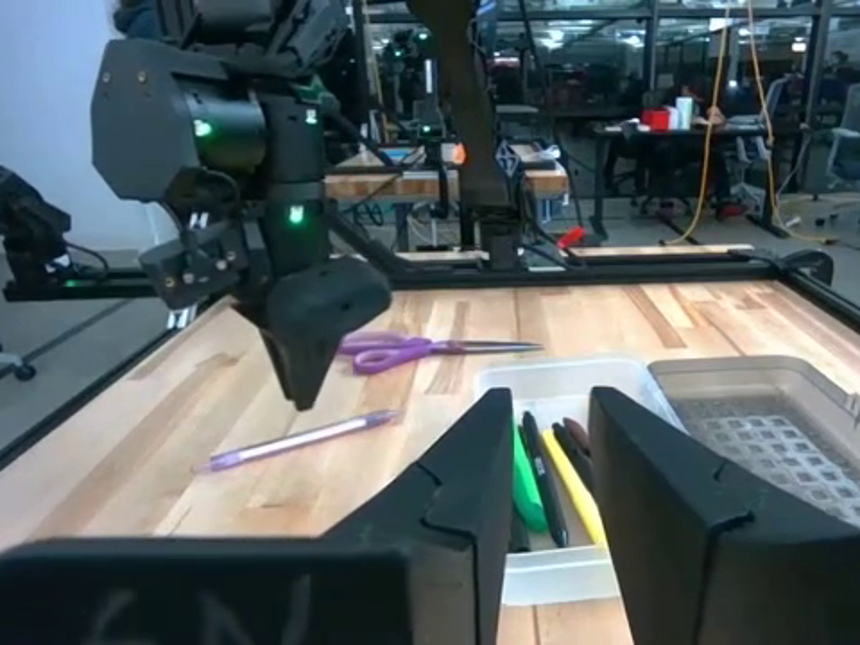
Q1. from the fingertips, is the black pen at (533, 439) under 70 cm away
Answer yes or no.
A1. yes

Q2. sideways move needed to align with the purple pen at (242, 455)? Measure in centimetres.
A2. left 21 cm

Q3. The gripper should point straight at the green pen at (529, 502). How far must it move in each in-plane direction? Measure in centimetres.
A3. left 0 cm; down 17 cm

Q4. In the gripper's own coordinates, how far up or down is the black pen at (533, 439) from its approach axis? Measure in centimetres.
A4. down 16 cm

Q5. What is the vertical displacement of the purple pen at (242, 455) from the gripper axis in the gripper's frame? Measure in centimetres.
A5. down 19 cm

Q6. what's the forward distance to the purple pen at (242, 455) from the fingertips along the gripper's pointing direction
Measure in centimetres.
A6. 27 cm

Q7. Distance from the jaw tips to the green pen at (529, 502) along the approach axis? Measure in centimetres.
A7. 19 cm

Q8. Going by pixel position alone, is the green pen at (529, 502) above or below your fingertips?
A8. below

